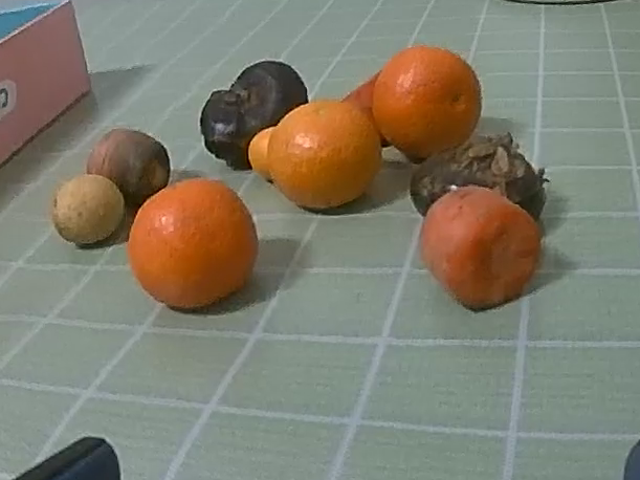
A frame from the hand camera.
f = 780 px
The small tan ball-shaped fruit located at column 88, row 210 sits 27.2 cm from the camera.
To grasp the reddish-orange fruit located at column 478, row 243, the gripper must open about 3.5 cm.
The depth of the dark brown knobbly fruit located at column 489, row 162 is 24.3 cm.
